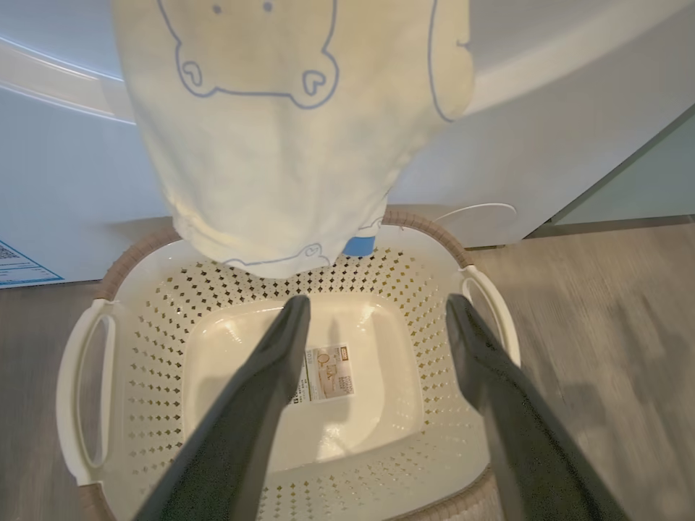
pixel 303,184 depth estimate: 17.9 centimetres
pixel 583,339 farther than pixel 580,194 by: 10.8 centimetres
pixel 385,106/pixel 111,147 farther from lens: pixel 111,147
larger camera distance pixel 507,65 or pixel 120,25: pixel 507,65
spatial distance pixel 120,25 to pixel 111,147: 9.0 centimetres
